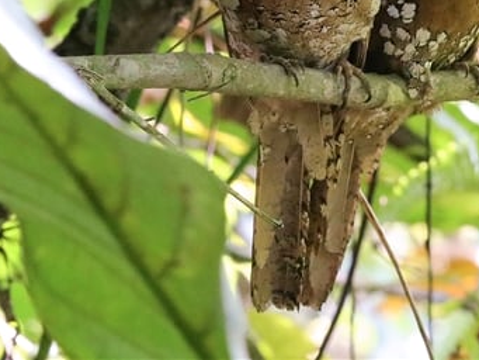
**Question:** The thin twig at (159, 135) is how far from the camera?
[1] 26.2 inches
[2] 39.4 inches
**Answer:** 1

